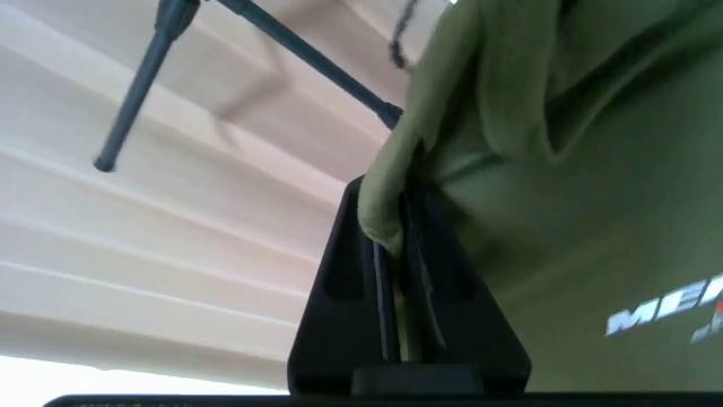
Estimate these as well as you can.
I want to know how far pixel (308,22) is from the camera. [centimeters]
58.5 centimeters

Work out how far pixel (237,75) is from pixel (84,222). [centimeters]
46.5 centimeters

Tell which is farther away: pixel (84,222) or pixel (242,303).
Pixel (242,303)

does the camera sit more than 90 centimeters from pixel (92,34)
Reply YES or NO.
NO

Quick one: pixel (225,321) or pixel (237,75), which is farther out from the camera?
Pixel (225,321)

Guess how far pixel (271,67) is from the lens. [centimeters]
65.7 centimeters

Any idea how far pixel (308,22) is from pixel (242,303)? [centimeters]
80.6 centimeters

